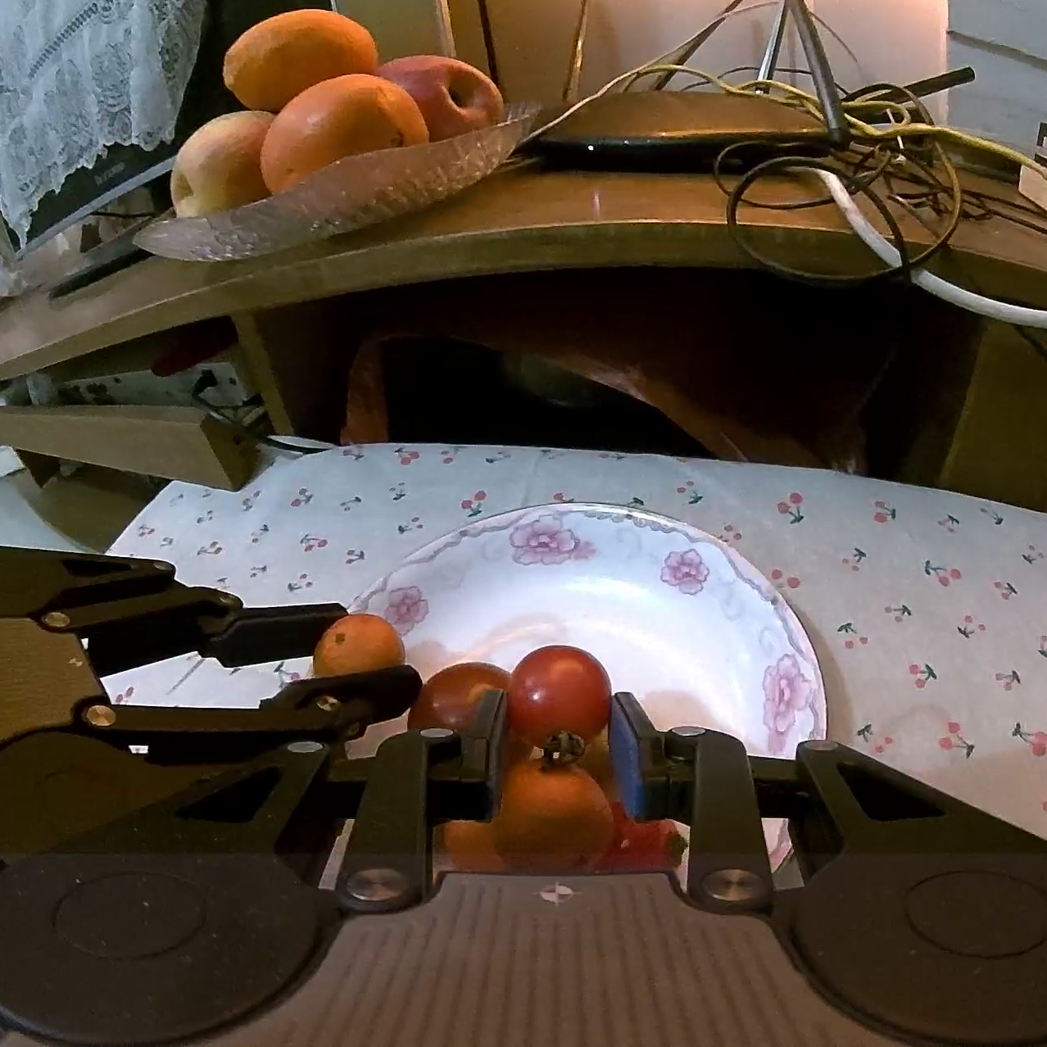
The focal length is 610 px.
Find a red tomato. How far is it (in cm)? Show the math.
Location: (560, 693)
Edge pixels: (556, 646), (562, 732)
Span in pixels = √((562 - 556)² + (732 - 646)²) = 86 px
Physical span ≈ 2.0 cm
Depth = focal length × physical span / span in pixels = 610 × 2.0 / 86 = 14.2 cm
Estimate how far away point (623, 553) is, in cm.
24.2
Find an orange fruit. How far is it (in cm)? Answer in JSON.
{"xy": [552, 810], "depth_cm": 12.3}
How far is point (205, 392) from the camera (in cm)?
36.8
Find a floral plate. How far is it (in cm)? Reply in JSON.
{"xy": [790, 638], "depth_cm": 19.2}
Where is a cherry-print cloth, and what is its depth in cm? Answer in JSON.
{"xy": [925, 556], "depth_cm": 24.0}
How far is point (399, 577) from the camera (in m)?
0.24
